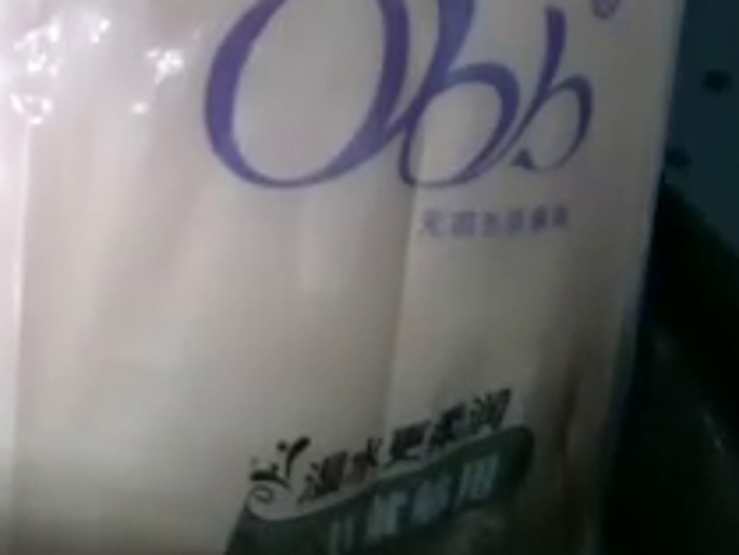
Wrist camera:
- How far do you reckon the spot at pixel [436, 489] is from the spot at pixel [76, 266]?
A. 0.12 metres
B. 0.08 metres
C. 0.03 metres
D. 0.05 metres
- C. 0.03 metres
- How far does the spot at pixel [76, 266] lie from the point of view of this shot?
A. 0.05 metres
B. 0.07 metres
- B. 0.07 metres
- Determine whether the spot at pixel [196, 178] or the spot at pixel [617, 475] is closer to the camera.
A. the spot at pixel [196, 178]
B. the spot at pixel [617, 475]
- A. the spot at pixel [196, 178]
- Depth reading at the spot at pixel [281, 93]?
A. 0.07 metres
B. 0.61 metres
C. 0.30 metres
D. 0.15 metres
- A. 0.07 metres
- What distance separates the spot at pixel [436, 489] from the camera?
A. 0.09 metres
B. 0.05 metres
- A. 0.09 metres
